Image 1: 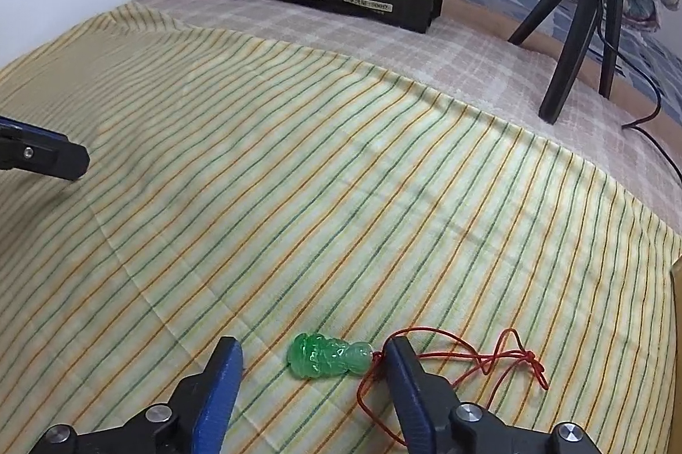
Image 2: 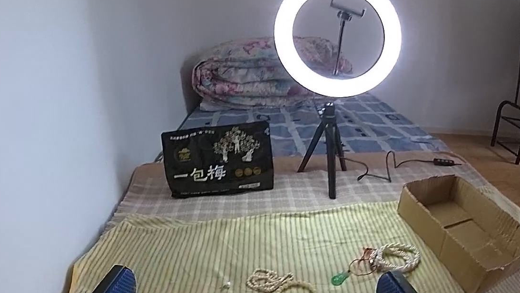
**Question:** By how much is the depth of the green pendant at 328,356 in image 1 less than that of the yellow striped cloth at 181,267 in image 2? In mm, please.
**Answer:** 325 millimeters

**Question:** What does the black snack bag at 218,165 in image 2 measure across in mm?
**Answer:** 148 millimeters

